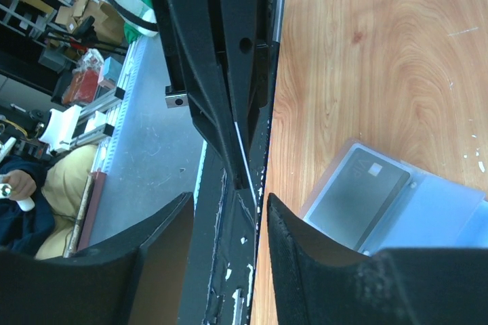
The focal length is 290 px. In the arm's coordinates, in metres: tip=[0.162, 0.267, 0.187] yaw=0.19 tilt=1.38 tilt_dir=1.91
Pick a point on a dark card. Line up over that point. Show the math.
Dark card: at (358, 196)
Going straight down, the gripper lands at: (349, 248)
Gap right in the picture ≈ 0.020 m
Gap up in the picture ≈ 0.042 m
Picture right, in the arm's axes = (cos(yaw), sin(yaw)) = (cos(0.19), sin(0.19)) = (0.982, 0.189)
Picture up, in the arm's axes = (-sin(yaw), cos(yaw)) = (-0.189, 0.982)
Move = gap right · picture right + gap up · picture up = 0.020 · (0.982, 0.189) + 0.042 · (-0.189, 0.982) = (0.012, 0.045) m
New position = tip + move = (0.162, 0.267) + (0.012, 0.045) = (0.174, 0.312) m
Distance to move = √(0.012² + 0.045²) = 0.047 m
Lined up already (within 0.02 m)? 0.047 ≥ 0.02, so no
